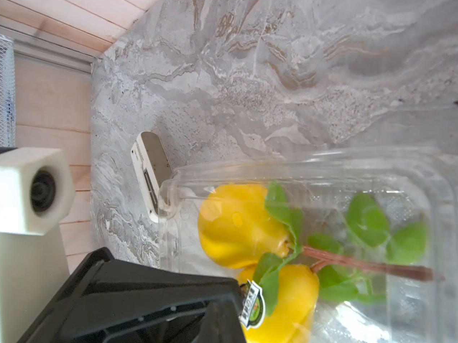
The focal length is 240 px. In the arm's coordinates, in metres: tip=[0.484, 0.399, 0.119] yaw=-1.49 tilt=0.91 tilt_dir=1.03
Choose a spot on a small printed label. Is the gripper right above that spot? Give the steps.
Small printed label: pixel (251, 303)
Where the gripper would land: (273, 289)
Error right in the picture ≈ -0.005 m
Error up in the picture ≈ -0.006 m
Picture right, in the arm's axes = (cos(yaw), sin(yaw)) = (cos(-1.49), sin(-1.49)) = (0.081, -0.997)
Picture up, in the arm's axes = (-sin(yaw), cos(yaw)) = (0.997, 0.081)
Move = error right · picture right + error up · picture up = -0.005 · (0.081, -0.997) + (-0.006) · (0.997, 0.081) = (-0.006, 0.004) m
Goal = tip + move = (0.484, 0.399) + (-0.006, 0.004) = (0.478, 0.403) m
Length of the move = √((-0.006)² + 0.004²) = 0.007 m
Lined up (within 0.02 m)? 0.007 < 0.02, so yes
